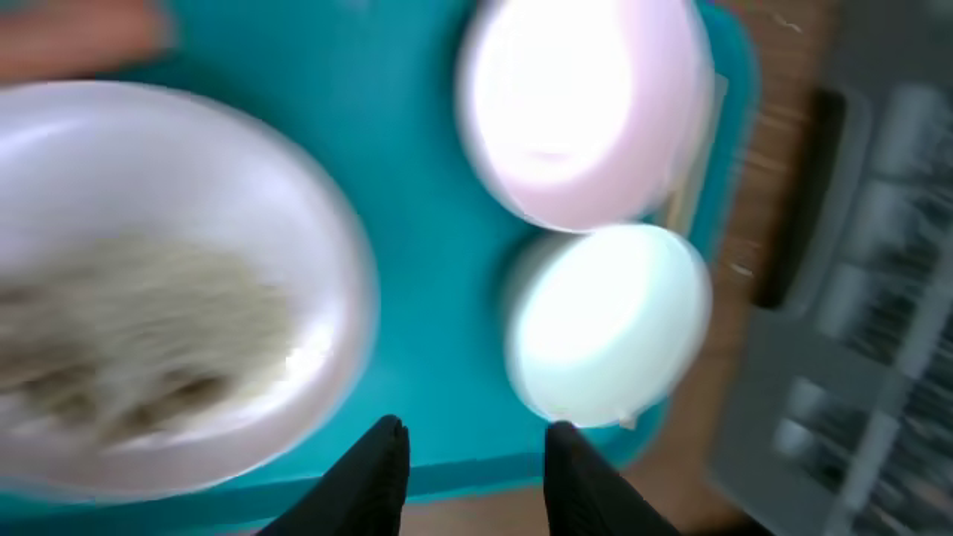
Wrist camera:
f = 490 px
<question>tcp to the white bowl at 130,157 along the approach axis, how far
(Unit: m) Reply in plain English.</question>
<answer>Along the tool axis, the white bowl at 130,157 sits beyond the tool tip by 0.123 m.</answer>
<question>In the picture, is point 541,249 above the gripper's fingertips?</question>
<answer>Yes.</answer>
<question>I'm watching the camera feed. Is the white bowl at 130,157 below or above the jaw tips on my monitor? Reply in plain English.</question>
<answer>The white bowl at 130,157 appears above the jaw tips in the image.</answer>
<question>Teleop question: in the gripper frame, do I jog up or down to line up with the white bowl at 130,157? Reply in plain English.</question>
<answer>For pointing at the white bowl at 130,157, the required vertical shift in gripper coordinates is up.</answer>
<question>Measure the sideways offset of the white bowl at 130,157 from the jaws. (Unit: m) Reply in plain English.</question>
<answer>The horizontal offset in the image from the tool tip to the white bowl at 130,157 is 0.140 m left.</answer>
